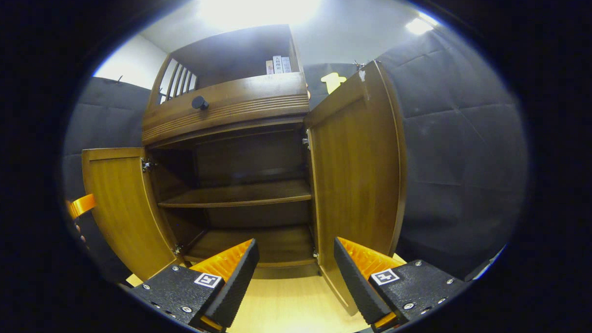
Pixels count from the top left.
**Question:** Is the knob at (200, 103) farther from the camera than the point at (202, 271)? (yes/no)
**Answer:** yes

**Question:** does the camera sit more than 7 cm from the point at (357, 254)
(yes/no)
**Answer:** yes

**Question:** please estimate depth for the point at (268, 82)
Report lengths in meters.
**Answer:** 0.178 m

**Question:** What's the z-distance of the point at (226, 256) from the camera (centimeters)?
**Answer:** 8.9 cm

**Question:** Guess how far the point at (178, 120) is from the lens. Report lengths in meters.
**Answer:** 0.178 m

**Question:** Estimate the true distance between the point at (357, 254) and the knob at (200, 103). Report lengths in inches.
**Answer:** 9.7 in

